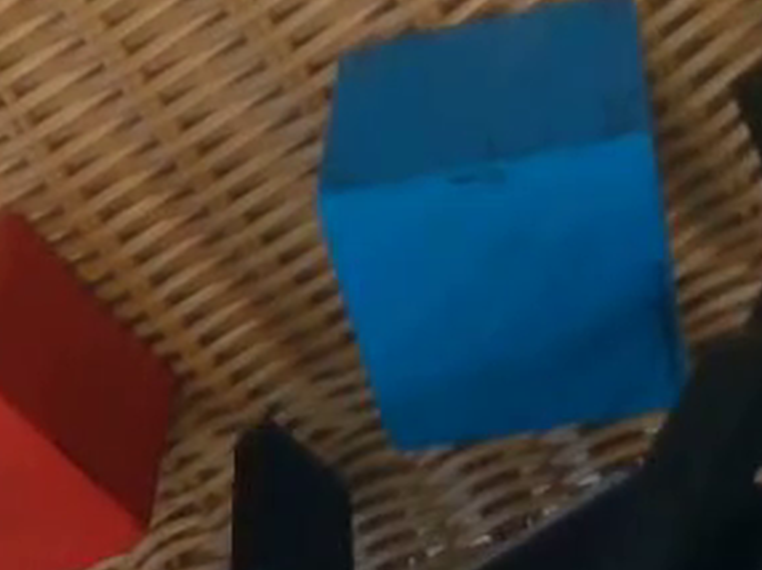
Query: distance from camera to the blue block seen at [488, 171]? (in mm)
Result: Depth: 235 mm.
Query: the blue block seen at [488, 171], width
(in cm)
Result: Looks like 4.9 cm.
